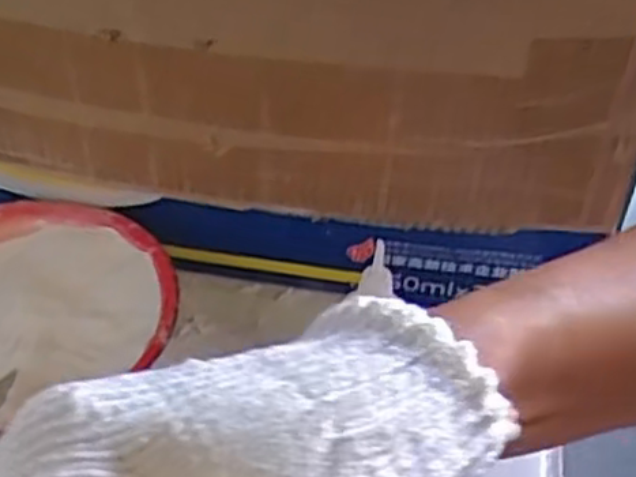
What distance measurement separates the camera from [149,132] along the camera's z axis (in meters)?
0.476

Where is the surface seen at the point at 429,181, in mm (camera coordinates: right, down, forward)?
(54, -27, 467)

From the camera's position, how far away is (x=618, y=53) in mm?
418

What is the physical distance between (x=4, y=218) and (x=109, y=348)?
115mm

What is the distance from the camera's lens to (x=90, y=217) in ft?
1.717

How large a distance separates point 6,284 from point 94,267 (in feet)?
0.165

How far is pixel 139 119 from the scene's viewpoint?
18.52 inches

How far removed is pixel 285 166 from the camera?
1.564ft

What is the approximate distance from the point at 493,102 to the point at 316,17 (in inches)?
3.59

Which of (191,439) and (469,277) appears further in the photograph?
(469,277)

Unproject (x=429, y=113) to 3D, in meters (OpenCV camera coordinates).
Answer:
(0.051, -0.058, 0.442)

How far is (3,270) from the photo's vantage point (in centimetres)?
50.2

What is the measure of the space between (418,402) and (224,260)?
365 millimetres

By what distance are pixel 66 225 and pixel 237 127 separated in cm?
12.8

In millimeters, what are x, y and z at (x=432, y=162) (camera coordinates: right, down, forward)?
(54, -36, 461)

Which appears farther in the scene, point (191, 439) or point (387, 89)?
point (387, 89)

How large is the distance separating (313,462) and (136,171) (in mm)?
353

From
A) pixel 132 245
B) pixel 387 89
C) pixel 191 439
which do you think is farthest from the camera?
pixel 132 245

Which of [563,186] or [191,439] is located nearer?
[191,439]

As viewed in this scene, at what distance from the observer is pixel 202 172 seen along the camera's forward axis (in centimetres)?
48.8

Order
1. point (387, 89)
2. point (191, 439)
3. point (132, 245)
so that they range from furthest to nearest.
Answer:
point (132, 245)
point (387, 89)
point (191, 439)

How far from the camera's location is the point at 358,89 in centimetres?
43.6

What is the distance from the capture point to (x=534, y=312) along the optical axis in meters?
0.229
